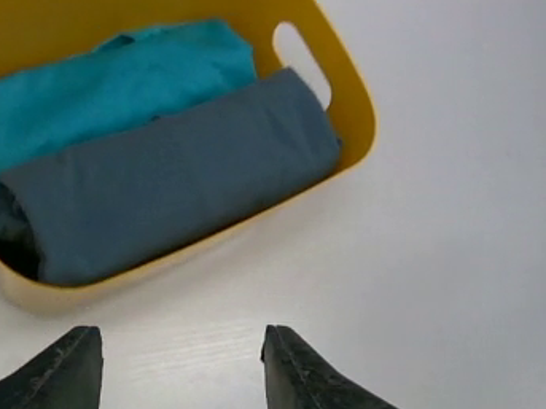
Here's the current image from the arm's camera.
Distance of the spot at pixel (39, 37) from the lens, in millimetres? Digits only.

469

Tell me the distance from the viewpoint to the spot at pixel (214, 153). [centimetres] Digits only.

43.9

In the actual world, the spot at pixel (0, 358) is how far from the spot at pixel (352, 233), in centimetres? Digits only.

33.3

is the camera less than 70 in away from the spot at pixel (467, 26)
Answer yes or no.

yes

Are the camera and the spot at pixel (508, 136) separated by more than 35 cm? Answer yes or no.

yes

